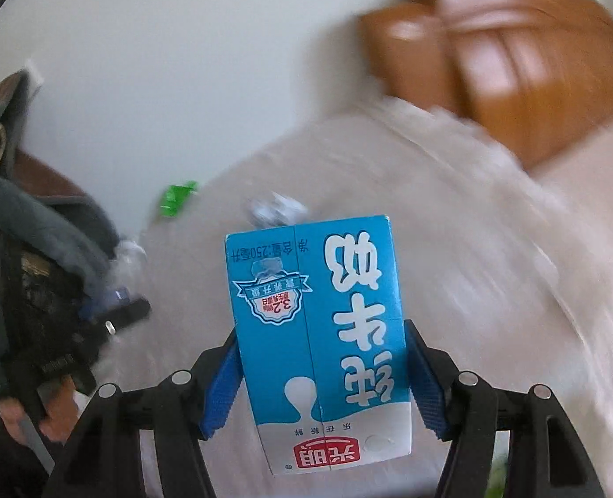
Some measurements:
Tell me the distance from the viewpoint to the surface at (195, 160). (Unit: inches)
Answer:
21.3 in.
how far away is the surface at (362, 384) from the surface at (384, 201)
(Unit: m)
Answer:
0.261 m.
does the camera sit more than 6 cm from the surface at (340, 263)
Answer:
Yep.
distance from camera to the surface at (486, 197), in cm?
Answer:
25.2 cm.
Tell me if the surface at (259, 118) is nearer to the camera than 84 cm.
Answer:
Yep.
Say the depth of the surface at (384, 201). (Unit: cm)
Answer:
31.6 cm.
